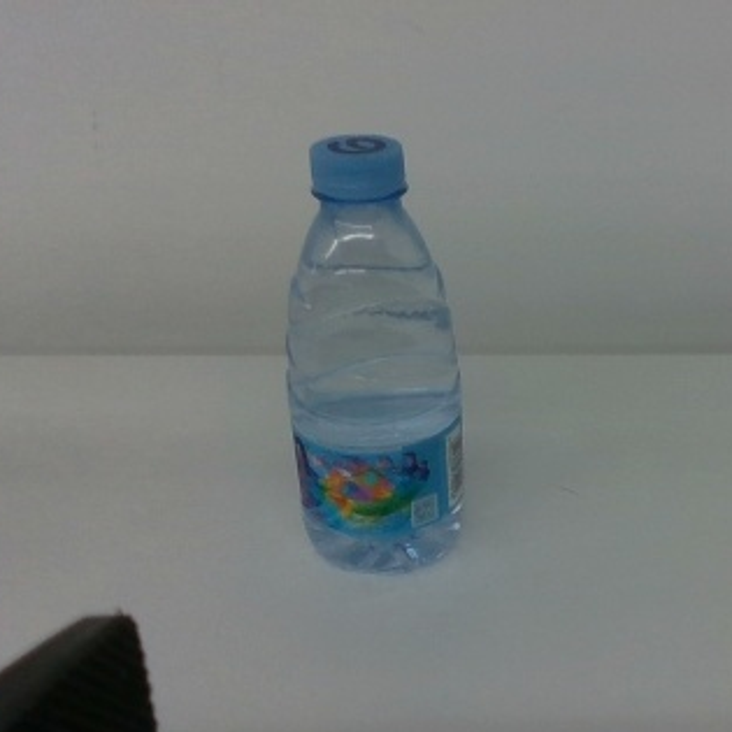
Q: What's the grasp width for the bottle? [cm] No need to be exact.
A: Approximately 6 centimetres.
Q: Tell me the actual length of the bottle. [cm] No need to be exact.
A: Best guess, 16 centimetres.
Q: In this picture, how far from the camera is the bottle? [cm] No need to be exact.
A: The depth is 36 centimetres.
